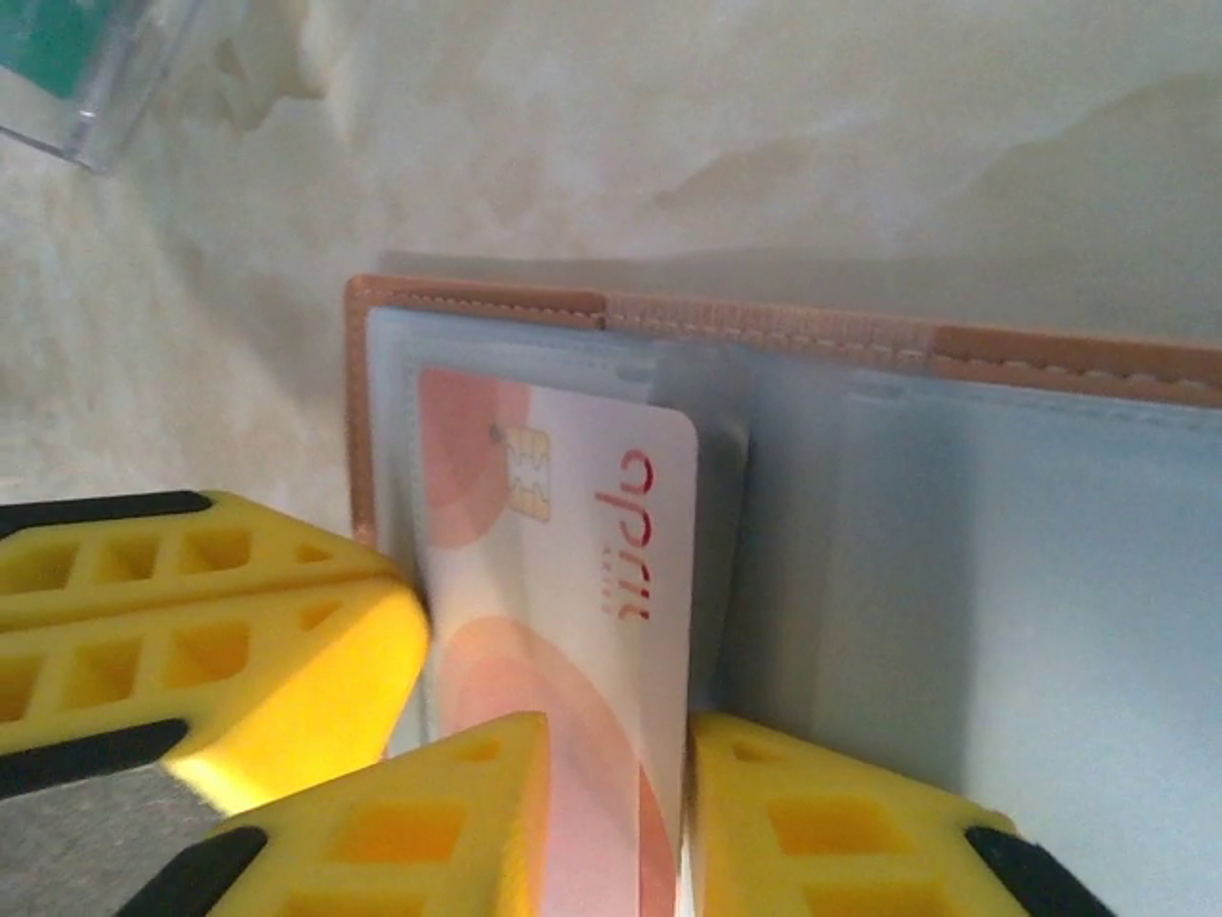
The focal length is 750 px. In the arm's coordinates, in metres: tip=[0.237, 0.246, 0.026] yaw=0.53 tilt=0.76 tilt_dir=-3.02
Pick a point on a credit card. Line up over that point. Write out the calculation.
Credit card: pixel (554, 554)
Going straight down, the gripper lands at: (635, 738)
Offset right in the image ≈ -0.014 m
Offset up in the image ≈ 0.021 m
Image right, in the arm's axes = (cos(yaw), sin(yaw)) = (cos(0.53), sin(0.53)) = (0.863, 0.506)
Image up, in the arm's axes = (-sin(yaw), cos(yaw)) = (-0.506, 0.863)
Move = offset right × image right + offset up × image up = -0.014 × (0.863, 0.506) + 0.021 × (-0.506, 0.863) = (-0.023, 0.011) m
Goal = tip + move = (0.237, 0.246) + (-0.023, 0.011) = (0.214, 0.257) m
Length of the move = √((-0.023)² + 0.011²) = 0.025 m
Lined up before the move (within 0.02 m)? 0.025 ≥ 0.02, so no
